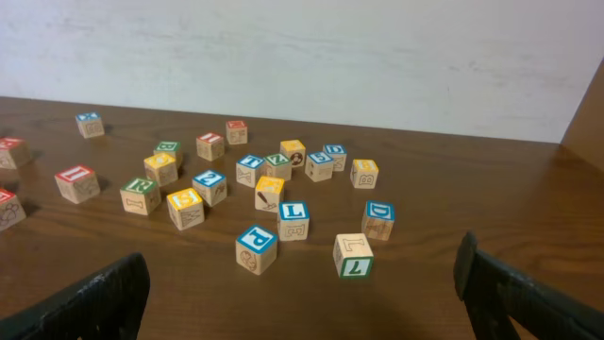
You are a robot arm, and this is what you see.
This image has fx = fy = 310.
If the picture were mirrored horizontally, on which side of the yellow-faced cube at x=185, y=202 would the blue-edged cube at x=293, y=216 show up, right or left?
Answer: left
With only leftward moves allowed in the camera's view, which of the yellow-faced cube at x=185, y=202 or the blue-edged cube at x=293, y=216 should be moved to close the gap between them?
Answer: the blue-edged cube
